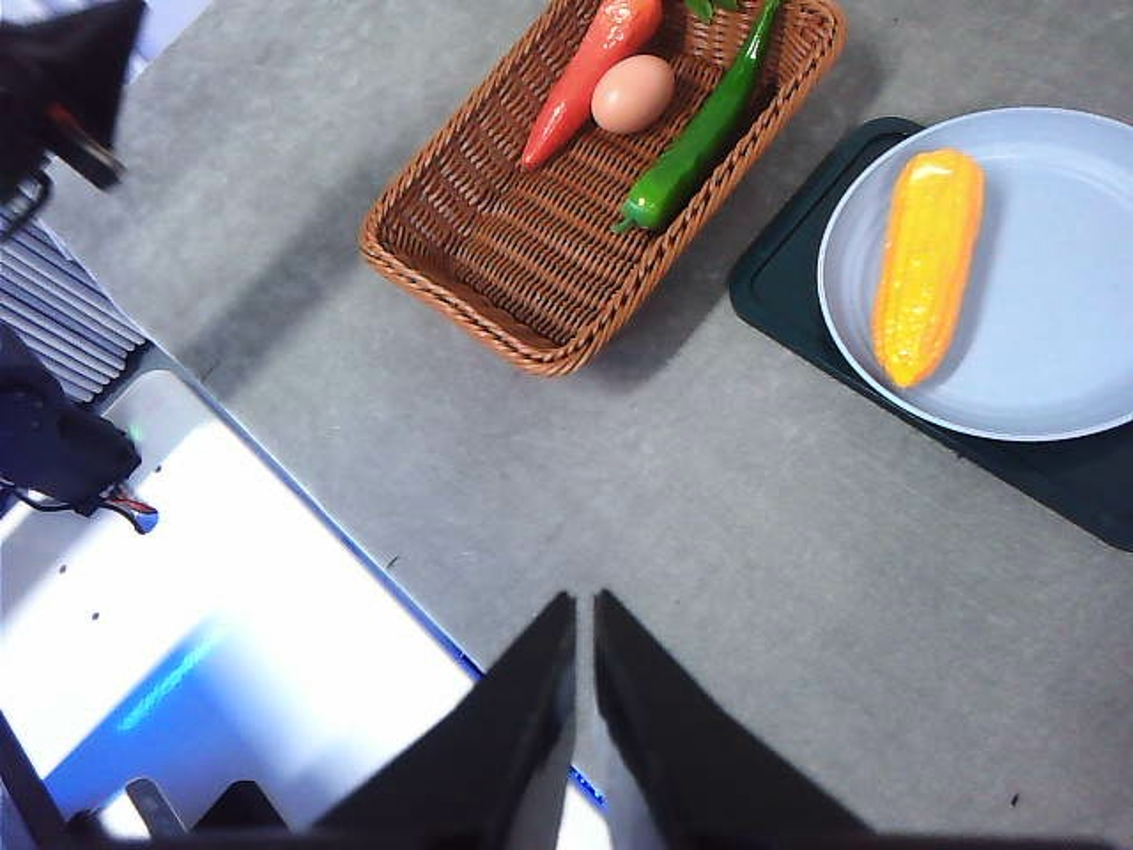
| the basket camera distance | 539 millimetres |
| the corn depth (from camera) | 425 millimetres |
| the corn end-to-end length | 132 millimetres |
